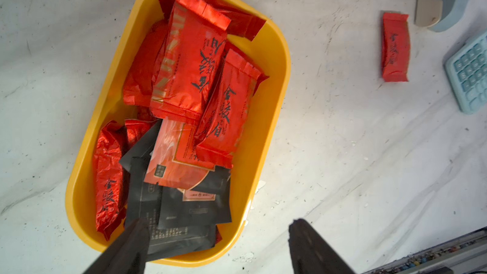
The side-to-side move that centers the gripper on the paler red flat pack is 4.2 cm left.
I need to move sideways to line up with the tea bags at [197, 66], and the move is 2.2 cm left.
Aligning the TCP with the black sachets requires a shift to the left.
The fingertips would come level with the paler red flat pack after a forward move of 9.0 cm.
In the gripper frame, the tea bags's up/down displacement from the approach line is 3.9 cm up.
In the gripper's forward direction, the gap from the tips to the black sachets measures 7.3 cm.
The tea bags lie ahead of the gripper tips, along the gripper axis, by 12.3 cm.
